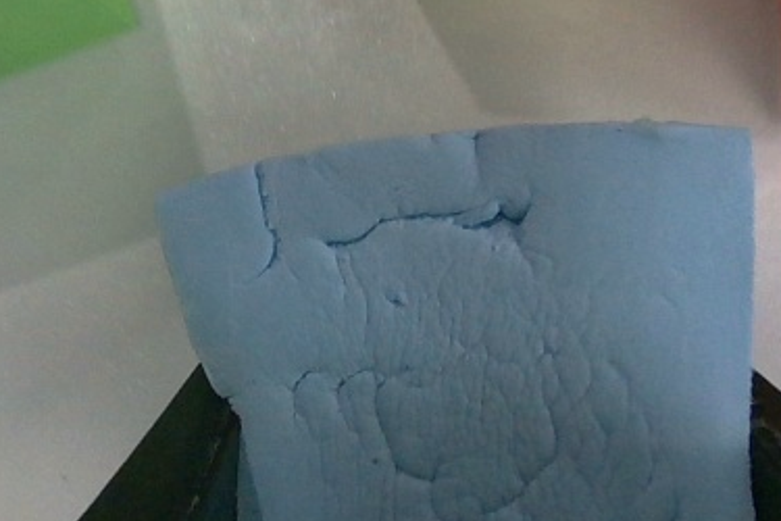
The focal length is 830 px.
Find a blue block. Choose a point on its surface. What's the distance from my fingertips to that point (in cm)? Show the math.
Where the fingertips would meet: at (420, 325), depth ≈ 10.0 cm
Blue block: at (480, 403), depth ≈ 7.7 cm
Ahead = object depth − fingertip depth = 7.7 − 10.0 = -2.3 cm
Right of the fingertips ≈ 0.4 cm
Down from the fingertips ≈ 0.2 cm
Straight-line distance = √(ahead² + right² + down²) = √((-2.3)² + 0.4² + 0.2²) = 2.3 cm
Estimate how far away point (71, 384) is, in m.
0.176
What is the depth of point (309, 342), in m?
0.080
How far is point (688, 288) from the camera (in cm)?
7.6
